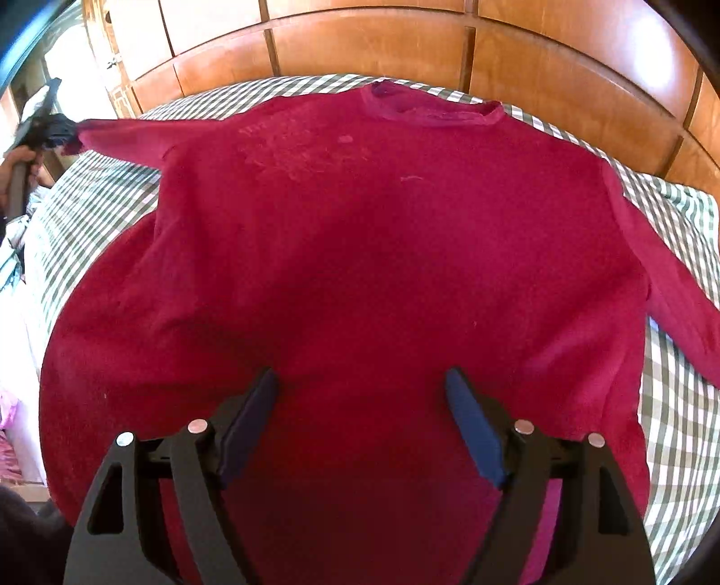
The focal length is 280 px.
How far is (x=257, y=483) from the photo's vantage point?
88mm

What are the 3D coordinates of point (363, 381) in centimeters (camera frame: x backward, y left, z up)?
(-10.9, -0.1, -3.2)

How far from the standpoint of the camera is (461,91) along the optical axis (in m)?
0.348

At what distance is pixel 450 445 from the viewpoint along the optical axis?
9.4cm

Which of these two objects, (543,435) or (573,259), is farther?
(573,259)

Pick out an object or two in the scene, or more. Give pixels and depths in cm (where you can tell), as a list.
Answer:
- red sweater [360,251]: 13.4 cm
- wooden headboard [383,49]
- sleeve [134,137]

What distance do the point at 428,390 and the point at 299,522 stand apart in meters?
0.076

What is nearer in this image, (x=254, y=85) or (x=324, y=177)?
(x=324, y=177)

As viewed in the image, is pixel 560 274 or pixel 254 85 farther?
pixel 254 85

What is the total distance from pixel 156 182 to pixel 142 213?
0.216 feet

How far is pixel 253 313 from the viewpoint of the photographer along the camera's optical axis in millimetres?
122

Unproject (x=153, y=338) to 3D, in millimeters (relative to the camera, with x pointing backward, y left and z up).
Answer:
(-114, 108, -19)

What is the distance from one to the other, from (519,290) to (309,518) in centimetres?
13.9

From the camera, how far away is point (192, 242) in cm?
13.3

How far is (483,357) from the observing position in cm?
11.0

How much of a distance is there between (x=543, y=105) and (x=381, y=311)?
474mm

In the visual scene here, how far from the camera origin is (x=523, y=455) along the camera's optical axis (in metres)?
0.056

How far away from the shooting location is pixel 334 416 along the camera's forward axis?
102mm
